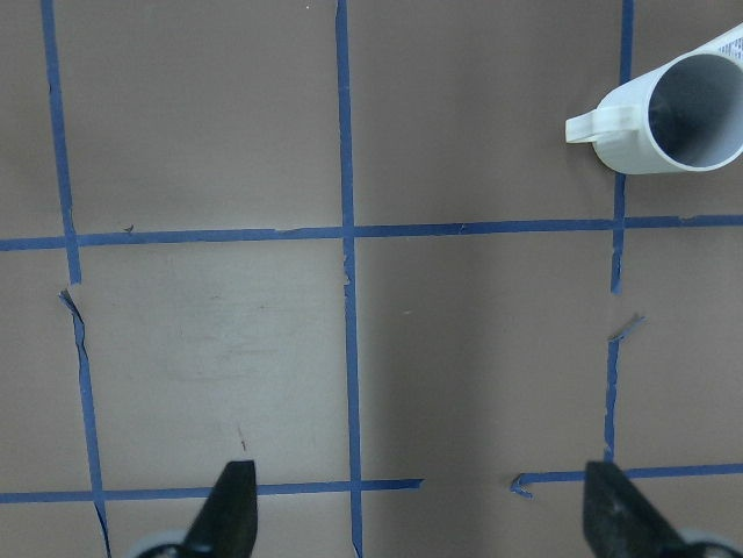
| hand-frame displacement to the cup located at (x=673, y=114) (centimetres; use signs: + is right and down and forward) | [24.2, -16.7, 31.3] |
